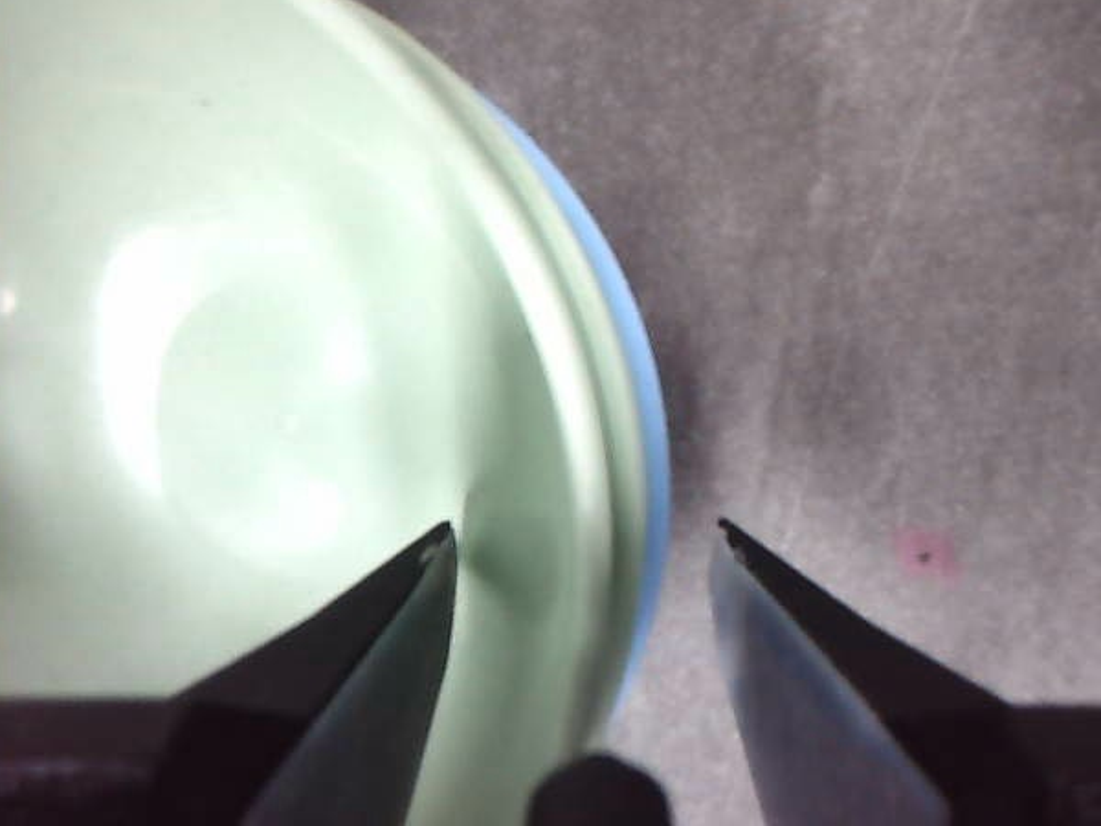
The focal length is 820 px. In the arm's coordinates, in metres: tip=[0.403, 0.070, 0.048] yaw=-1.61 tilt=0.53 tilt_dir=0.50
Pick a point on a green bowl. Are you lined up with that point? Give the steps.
Green bowl: at (301, 329)
Where the gripper would land: (586, 542)
Offset right in the image ≈ -0.055 m
Offset up in the image ≈ 0.037 m
Image right, in the arm's axes = (cos(yaw), sin(yaw)) = (cos(-1.61), sin(-1.61)) = (-0.039, -0.999)
Image up, in the arm's axes = (-sin(yaw), cos(yaw)) = (0.999, -0.039)
Move = offset right × image right + offset up × image up = -0.055 × (-0.039, -0.999) + 0.037 × (0.999, -0.039) = (0.039, 0.054) m
New position = tip + move = (0.403, 0.070) + (0.039, 0.054) = (0.442, 0.124) m
Length of the move = √(0.039² + 0.054²) = 0.067 m
Lined up (within 0.02 m)? 0.067 ≥ 0.02, so no
